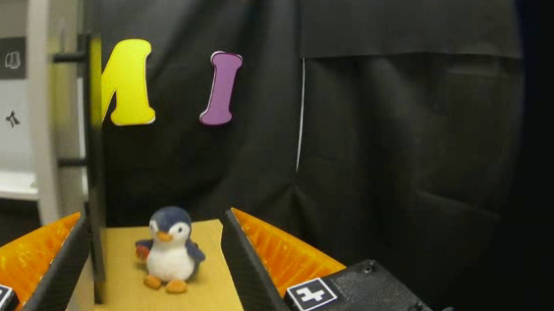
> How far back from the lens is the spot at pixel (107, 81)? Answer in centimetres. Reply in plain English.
The spot at pixel (107, 81) has a depth from the camera of 76.8 cm.
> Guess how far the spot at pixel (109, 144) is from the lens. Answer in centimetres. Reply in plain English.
The spot at pixel (109, 144) appears at a camera distance of 84.4 cm.
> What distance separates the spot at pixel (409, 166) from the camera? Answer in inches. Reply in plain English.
The spot at pixel (409, 166) has a depth from the camera of 39.7 in.
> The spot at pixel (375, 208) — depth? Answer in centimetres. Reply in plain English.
In camera coordinates, the spot at pixel (375, 208) has a depth of 112.0 cm.
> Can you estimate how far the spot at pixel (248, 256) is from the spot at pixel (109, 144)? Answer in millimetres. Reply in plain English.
The spot at pixel (109, 144) and the spot at pixel (248, 256) sit about 880 mm from each other.
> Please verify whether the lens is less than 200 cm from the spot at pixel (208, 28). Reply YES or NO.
YES
